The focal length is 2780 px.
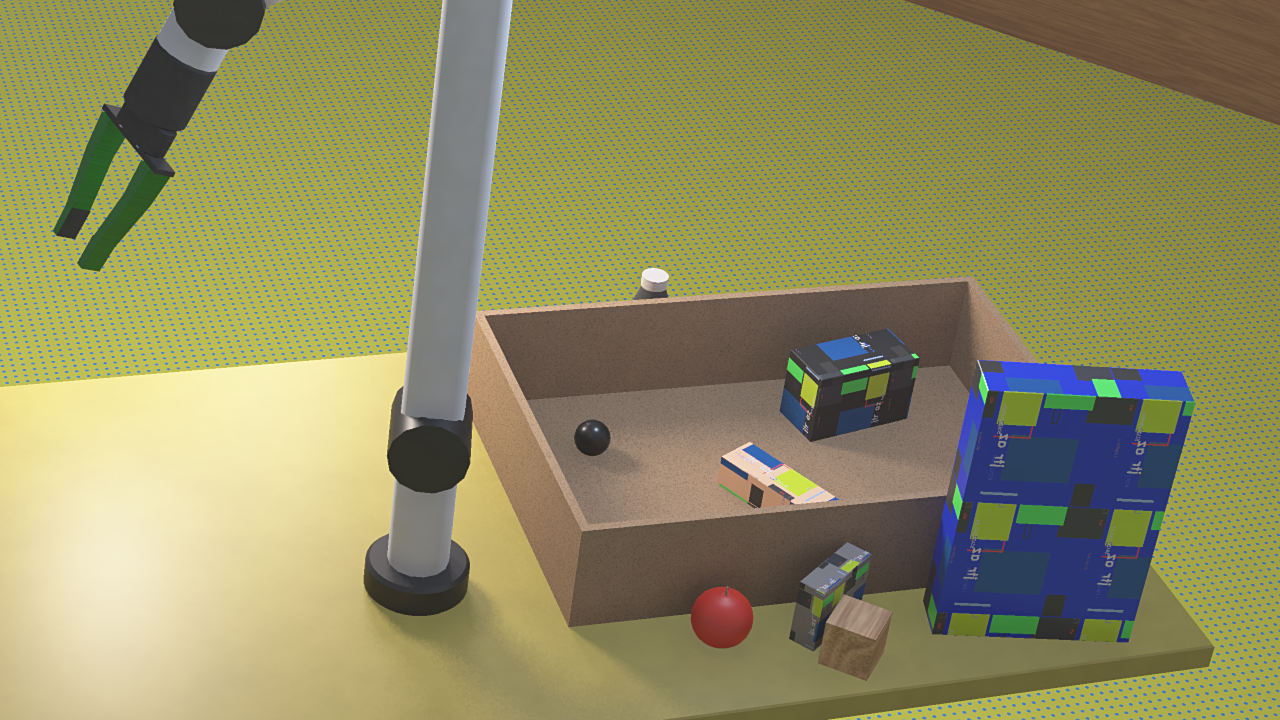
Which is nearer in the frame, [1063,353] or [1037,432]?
[1037,432]

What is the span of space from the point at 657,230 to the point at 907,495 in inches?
98.61

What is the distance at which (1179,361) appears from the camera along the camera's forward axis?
5.130 metres

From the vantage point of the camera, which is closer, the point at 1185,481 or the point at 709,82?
the point at 1185,481

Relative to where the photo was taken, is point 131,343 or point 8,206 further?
point 8,206

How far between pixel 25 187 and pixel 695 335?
7.755 ft

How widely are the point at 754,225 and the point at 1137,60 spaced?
120.3cm

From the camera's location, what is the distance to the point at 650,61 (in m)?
5.885

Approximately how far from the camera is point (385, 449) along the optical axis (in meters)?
2.995

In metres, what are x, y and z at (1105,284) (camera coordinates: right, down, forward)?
(0.892, -0.145, 5.333)

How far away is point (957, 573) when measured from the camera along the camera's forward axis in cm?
279.9

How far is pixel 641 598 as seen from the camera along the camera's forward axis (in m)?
2.787

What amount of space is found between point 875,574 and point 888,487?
0.638 ft

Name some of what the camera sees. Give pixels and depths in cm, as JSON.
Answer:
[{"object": "cube", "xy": [855, 637], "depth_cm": 274.5}]

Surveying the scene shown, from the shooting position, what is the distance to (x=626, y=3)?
6106 millimetres

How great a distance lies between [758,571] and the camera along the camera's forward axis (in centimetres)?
281.7

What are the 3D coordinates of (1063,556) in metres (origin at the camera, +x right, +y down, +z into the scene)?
(0.426, 0.198, 2.798)

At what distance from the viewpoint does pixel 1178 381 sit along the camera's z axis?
2734mm
